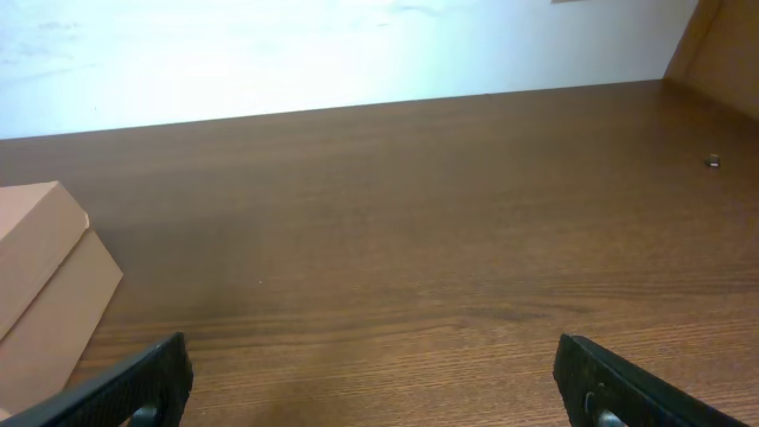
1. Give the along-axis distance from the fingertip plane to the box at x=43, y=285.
13.0 centimetres or so.
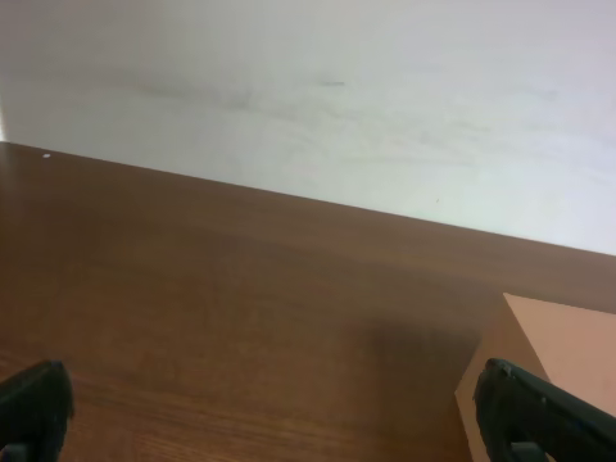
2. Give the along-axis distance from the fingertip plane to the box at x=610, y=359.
11.4 centimetres or so.
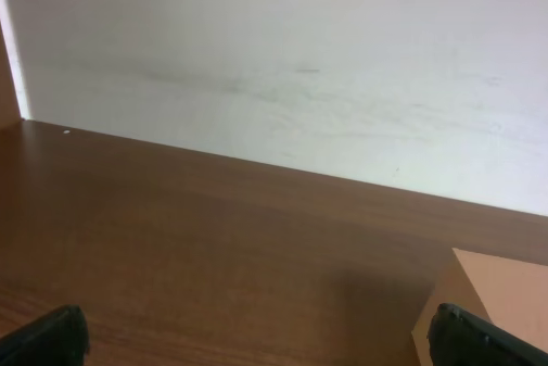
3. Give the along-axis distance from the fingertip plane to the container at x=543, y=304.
11.4 centimetres or so.
